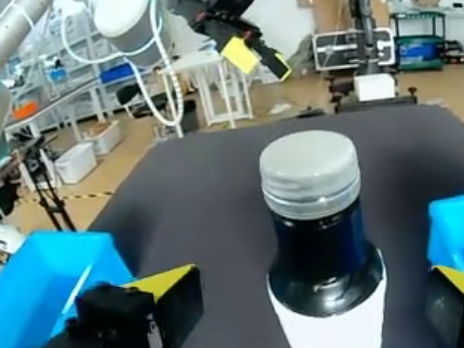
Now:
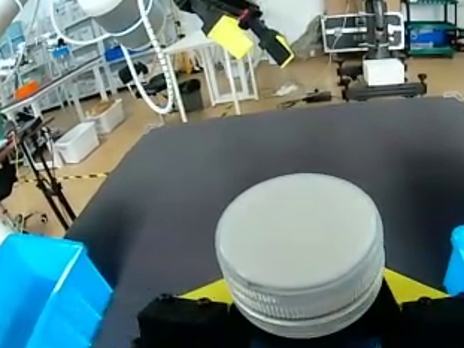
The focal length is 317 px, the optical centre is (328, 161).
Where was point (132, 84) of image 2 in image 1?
[130, 104]
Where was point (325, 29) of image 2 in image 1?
[317, 47]
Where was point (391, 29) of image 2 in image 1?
[381, 44]
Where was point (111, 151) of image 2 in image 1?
[110, 171]
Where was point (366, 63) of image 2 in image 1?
[357, 79]
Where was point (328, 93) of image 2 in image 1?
[321, 110]
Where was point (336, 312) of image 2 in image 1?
[331, 203]
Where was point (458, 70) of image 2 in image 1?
[448, 82]
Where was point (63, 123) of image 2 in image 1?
[61, 144]
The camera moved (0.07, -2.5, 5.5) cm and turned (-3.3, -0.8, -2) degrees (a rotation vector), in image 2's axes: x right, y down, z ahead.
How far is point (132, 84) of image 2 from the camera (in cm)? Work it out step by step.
Same point in image 1: (130, 104)
Lens distortion: too large to triangulate
Estimated depth ~ 215.5 cm
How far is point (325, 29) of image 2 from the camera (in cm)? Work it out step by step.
Same point in image 1: (317, 47)
Lens distortion: too large to triangulate
Estimated depth ~ 328.9 cm
